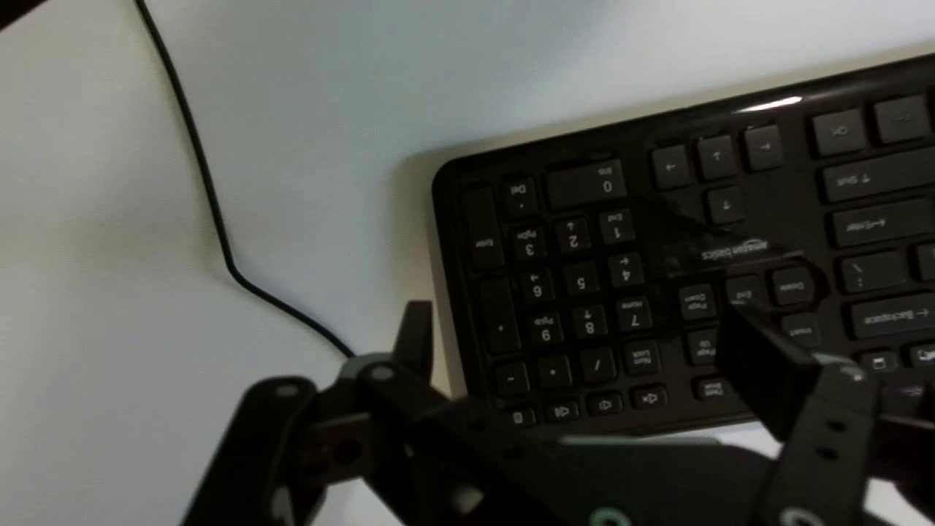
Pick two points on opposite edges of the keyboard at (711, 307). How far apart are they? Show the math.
True span ≈ 13.5 cm
Edges: (680, 109), (730, 421)
Span in the image = sqrt((730 - 680)^2 + (421 - 109)^2) = 316 px
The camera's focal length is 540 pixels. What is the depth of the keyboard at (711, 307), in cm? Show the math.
Distance from the camera = focal length * true span / span in the image = 540 * 13.5 / 316 = 23.1 cm
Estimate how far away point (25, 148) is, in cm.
27.7
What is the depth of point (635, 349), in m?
0.230
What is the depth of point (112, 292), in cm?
27.9
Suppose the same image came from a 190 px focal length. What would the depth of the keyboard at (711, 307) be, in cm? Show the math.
Distance from the camera = focal length * true span / span in the image = 190 * 13.5 / 316 = 8.1 cm
